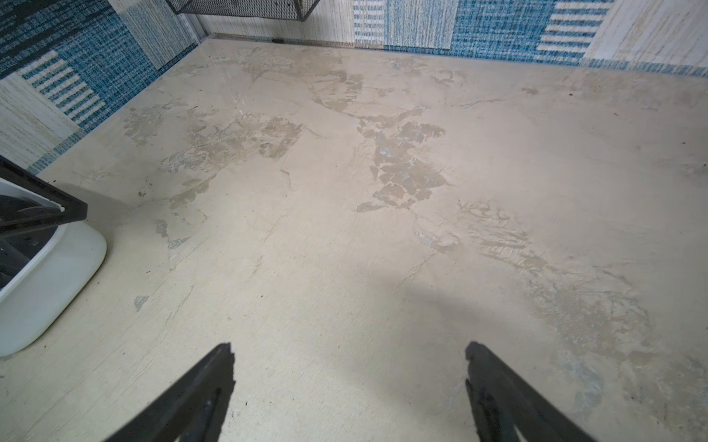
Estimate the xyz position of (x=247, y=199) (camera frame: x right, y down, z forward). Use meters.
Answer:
(-0.140, -0.024, 0.341)

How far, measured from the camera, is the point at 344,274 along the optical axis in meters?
0.27

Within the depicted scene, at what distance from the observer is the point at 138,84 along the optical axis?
583mm

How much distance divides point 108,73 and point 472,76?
2.408 feet

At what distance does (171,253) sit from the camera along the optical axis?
313 mm

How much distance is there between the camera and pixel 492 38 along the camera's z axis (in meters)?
0.44

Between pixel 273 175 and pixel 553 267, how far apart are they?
0.34m

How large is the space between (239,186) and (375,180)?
0.19 m

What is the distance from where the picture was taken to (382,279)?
0.26m

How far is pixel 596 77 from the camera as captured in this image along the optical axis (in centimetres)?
36.9

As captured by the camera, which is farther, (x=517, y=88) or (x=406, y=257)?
(x=517, y=88)

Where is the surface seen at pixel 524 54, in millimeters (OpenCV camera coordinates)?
(307, -269, 435)

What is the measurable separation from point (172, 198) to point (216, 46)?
0.46 m

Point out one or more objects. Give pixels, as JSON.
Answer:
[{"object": "box", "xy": [49, 298]}]

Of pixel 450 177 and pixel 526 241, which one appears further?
pixel 450 177

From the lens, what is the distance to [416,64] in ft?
1.48

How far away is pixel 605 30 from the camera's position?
1.223ft

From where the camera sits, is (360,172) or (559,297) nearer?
(559,297)
